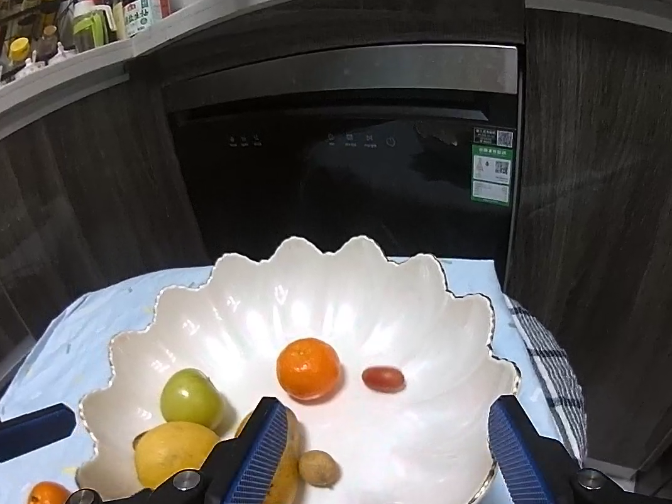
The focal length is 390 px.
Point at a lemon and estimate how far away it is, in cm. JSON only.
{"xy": [173, 447], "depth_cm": 18.5}
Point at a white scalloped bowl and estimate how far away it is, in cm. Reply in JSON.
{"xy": [411, 453], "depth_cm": 22.9}
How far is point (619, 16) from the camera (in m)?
0.226
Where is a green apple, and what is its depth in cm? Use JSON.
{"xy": [191, 399], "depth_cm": 22.5}
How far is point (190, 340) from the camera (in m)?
0.290
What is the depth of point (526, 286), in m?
0.454
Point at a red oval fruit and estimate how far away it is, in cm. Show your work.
Position in the image: (383, 379)
Endpoints: (362, 379), (404, 379)
Size in the image = 404 - 362 = 42 px
True size ~ 3.0 cm
Depth = focal length * true size / size in the image = 390 * 3.0 / 42 = 27.9 cm
